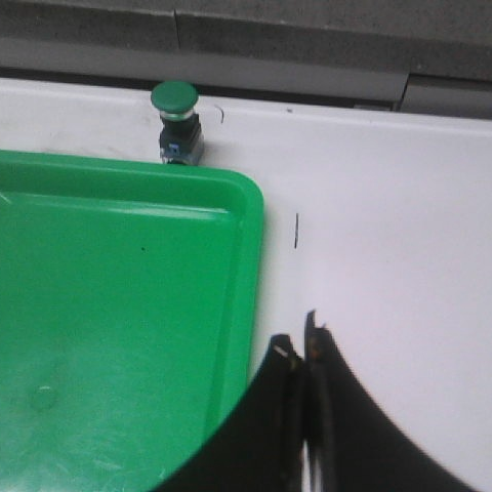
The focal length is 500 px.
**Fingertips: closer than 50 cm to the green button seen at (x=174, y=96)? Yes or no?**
Yes

